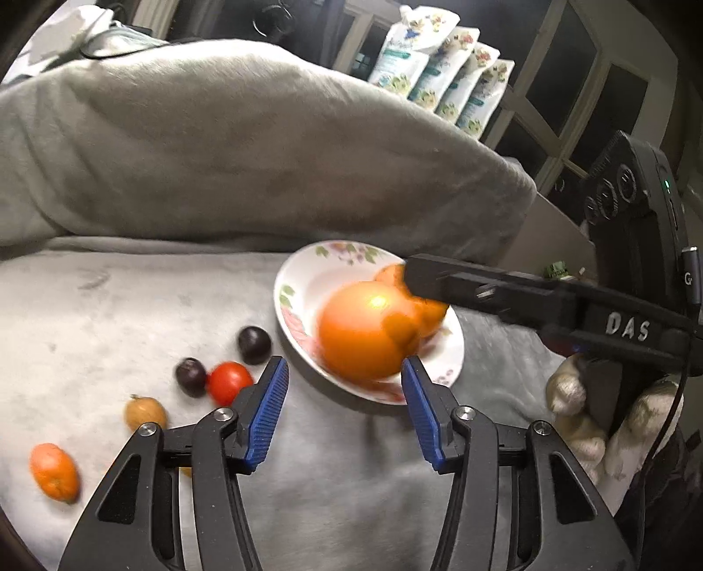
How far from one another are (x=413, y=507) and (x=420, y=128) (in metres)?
0.332

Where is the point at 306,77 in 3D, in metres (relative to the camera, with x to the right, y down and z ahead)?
(-0.032, -0.173, 0.167)

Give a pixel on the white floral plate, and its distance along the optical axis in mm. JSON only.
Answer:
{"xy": [303, 281], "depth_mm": 239}

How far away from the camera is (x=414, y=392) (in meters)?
0.098

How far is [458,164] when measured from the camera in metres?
0.283

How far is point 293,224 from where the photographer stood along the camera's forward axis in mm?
264

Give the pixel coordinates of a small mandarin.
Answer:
(55,472)

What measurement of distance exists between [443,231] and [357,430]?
0.293 meters

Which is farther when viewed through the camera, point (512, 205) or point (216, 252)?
point (512, 205)

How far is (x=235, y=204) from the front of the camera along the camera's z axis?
0.222 m

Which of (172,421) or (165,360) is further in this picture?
(165,360)

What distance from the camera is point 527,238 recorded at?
486 millimetres

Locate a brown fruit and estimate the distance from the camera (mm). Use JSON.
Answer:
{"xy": [145, 413], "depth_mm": 110}

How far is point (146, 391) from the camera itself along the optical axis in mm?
136

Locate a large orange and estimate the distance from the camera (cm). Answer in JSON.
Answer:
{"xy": [367, 332], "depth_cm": 16.4}

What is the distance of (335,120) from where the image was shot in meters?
0.197

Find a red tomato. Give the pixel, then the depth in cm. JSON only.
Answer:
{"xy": [229, 382], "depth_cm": 14.5}

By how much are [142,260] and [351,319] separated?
0.680ft

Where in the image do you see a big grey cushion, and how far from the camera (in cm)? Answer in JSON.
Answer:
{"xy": [220, 145], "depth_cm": 17.6}

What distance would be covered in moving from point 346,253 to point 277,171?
0.112 m

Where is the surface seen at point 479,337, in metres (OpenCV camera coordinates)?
(0.167, 0.057, 0.304)

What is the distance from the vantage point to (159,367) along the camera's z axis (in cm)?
15.1

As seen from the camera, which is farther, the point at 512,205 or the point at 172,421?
the point at 512,205
